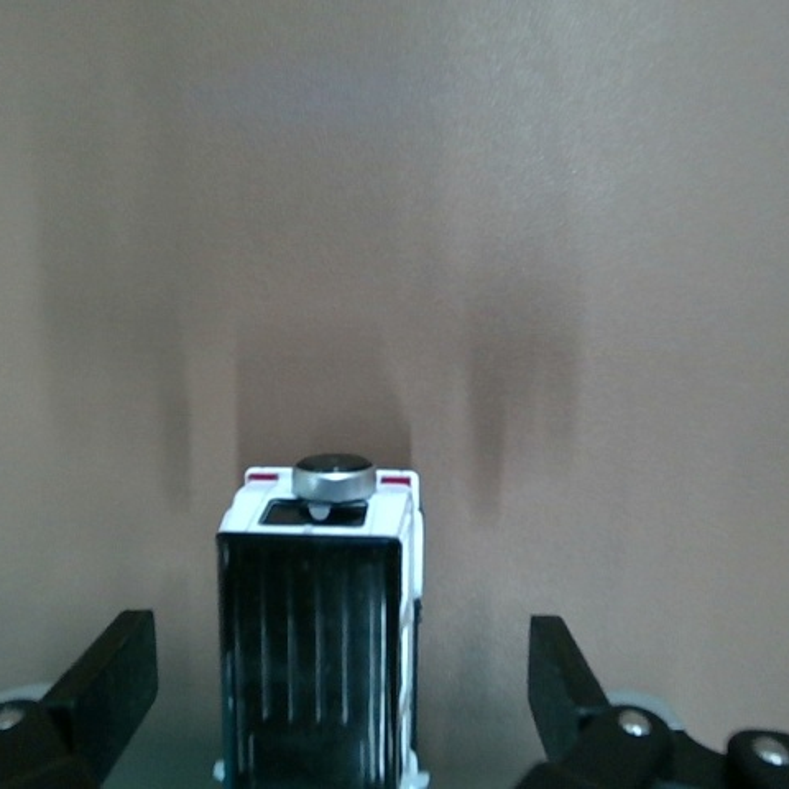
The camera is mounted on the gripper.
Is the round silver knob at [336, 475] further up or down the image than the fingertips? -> up
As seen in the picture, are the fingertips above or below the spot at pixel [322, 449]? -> below
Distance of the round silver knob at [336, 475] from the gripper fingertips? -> roughly 4.2 cm
